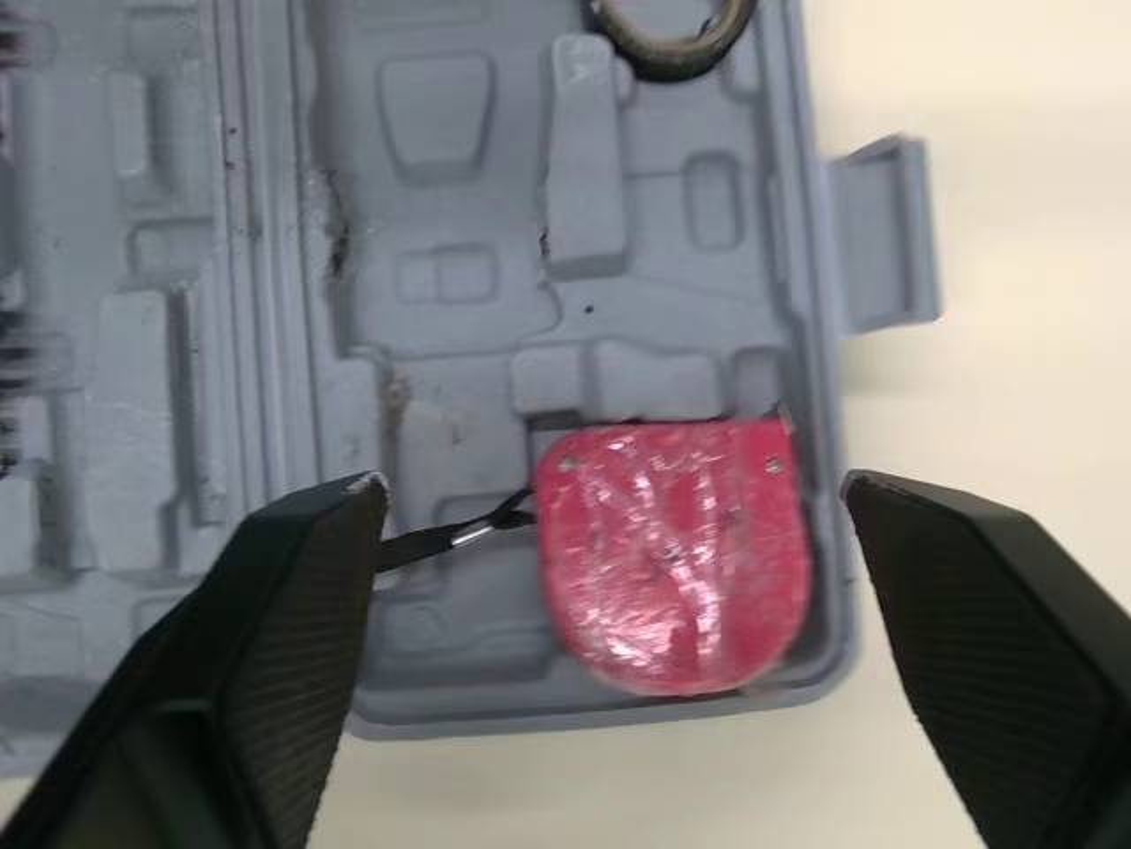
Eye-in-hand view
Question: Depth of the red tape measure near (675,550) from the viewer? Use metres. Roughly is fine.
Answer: 0.14 m

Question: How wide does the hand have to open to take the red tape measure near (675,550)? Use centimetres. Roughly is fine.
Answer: 6 cm

